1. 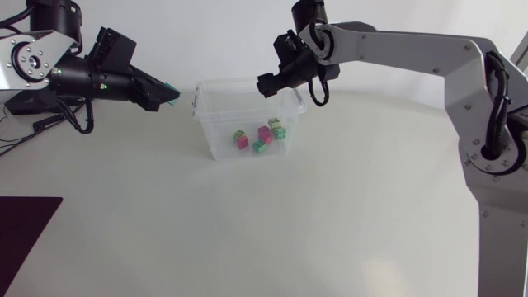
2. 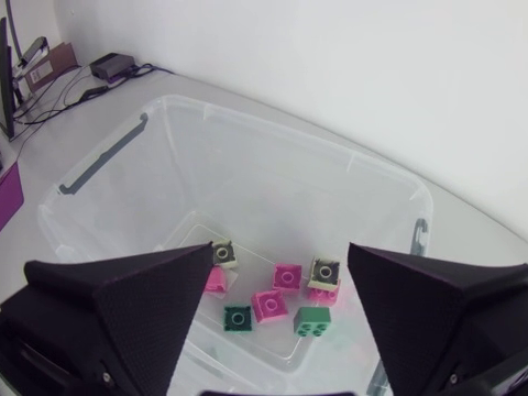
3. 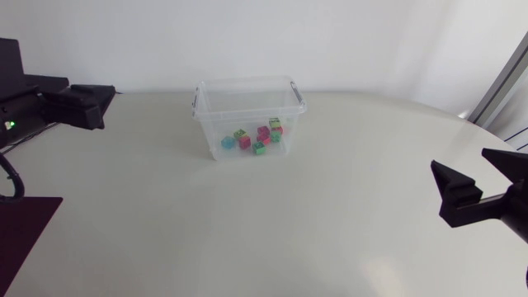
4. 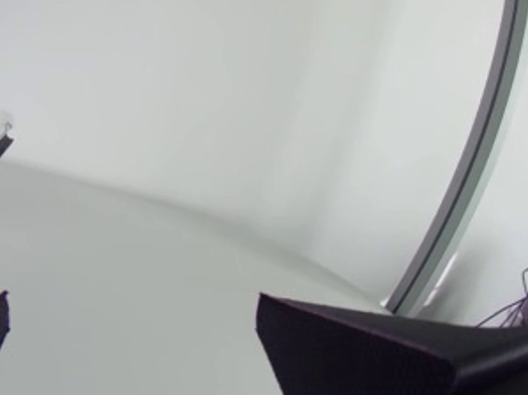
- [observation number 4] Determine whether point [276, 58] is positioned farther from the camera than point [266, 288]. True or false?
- True
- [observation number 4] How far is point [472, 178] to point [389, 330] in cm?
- Point [472, 178] and point [389, 330] are 70.9cm apart.
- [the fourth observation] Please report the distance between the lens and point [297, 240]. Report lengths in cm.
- Looking through the camera, point [297, 240] is about 92.6cm away.
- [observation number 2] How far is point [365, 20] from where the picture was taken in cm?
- The depth of point [365, 20] is 29.6cm.
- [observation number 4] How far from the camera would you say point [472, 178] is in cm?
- In camera coordinates, point [472, 178] has a depth of 67.0cm.
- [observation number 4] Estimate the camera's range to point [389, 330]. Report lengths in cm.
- Point [389, 330] has a depth from the camera of 6.7cm.
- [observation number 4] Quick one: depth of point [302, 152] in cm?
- The camera is separated from point [302, 152] by 84.6cm.
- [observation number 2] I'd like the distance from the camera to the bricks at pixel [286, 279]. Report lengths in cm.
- The bricks at pixel [286, 279] lie at roughly 27.9cm from the camera.
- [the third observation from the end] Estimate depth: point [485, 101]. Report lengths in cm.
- As far as I can tell, point [485, 101] is 24.7cm from the camera.
